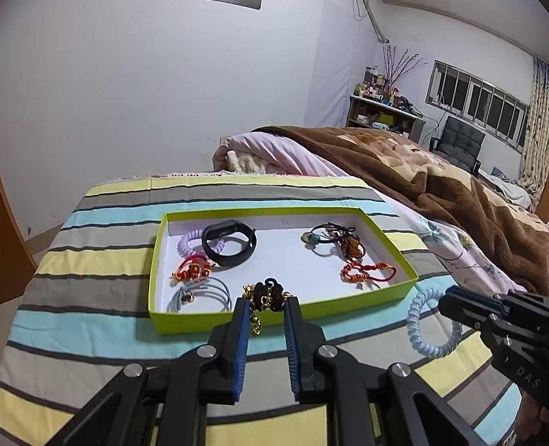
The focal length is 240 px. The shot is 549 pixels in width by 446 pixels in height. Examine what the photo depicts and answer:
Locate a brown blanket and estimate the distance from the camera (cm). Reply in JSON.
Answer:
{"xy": [446, 191], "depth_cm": 60.4}

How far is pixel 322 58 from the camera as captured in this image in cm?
162.7

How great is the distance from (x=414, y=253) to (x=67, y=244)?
0.502 m

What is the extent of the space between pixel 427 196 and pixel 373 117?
78.58 inches

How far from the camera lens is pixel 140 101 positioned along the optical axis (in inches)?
37.86

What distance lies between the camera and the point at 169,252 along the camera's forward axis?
0.869 feet

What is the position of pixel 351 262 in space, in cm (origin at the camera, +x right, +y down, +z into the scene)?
(9.5, 4.7, 28.5)

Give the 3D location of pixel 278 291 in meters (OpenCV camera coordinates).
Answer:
(0.002, 0.038, 0.133)

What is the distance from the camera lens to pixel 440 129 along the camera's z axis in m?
1.940

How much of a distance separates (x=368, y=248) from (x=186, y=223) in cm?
24.9

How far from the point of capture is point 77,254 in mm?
233

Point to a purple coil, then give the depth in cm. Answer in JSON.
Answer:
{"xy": [185, 241], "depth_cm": 27.6}

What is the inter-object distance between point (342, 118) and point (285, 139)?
1.855 meters

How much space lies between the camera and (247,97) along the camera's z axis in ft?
4.571

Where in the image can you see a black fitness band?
(229, 242)

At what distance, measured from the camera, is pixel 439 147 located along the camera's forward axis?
1.908 meters

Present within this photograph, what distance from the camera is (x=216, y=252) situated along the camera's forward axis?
0.249 m

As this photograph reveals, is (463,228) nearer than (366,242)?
No

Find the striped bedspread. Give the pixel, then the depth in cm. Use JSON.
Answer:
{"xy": [111, 365], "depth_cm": 14.2}

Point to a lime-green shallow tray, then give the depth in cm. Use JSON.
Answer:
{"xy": [194, 323], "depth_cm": 17.7}

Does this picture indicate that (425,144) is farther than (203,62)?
Yes

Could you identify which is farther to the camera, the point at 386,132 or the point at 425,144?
the point at 425,144
